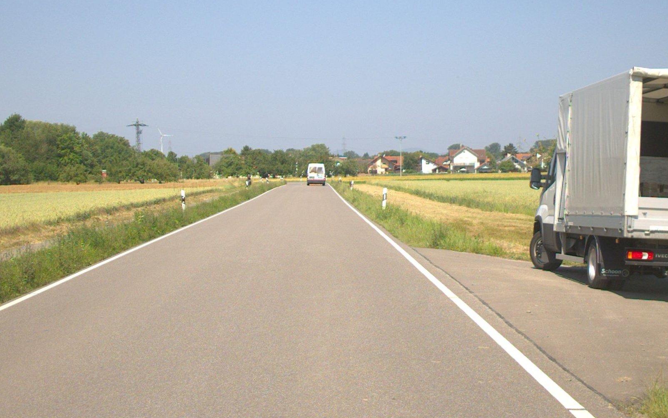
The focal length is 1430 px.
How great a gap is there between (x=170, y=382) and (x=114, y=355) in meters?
1.78

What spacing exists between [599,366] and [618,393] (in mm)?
1327

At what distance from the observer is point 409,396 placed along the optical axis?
9.64 metres

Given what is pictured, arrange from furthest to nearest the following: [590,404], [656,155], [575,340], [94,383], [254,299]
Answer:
[656,155] → [254,299] → [575,340] → [94,383] → [590,404]

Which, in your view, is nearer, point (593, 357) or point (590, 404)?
point (590, 404)

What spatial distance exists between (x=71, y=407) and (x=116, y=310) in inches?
260

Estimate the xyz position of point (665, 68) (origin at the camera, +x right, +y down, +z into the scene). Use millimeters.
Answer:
(4079, -1719, 17636)

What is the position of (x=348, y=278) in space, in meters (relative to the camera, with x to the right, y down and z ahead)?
(0.20, 0.95, 19.51)

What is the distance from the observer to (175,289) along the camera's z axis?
1833 centimetres

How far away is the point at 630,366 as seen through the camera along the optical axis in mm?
11261

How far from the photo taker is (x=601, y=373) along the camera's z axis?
35.6 feet

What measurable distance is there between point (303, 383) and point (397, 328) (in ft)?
12.0

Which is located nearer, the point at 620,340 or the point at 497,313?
the point at 620,340

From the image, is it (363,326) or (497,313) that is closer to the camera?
(363,326)

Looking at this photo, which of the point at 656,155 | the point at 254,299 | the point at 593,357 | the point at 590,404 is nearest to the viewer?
the point at 590,404

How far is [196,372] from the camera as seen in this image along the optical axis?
10.7 metres

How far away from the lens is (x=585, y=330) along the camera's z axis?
45.6ft

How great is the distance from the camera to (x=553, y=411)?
9140 mm

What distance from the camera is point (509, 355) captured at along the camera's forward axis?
11728 millimetres

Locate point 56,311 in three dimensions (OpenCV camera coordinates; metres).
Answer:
(-3.13, 1.15, 16.11)

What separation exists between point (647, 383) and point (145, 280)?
432 inches

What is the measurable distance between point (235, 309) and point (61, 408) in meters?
6.27

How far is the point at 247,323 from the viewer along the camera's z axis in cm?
1396
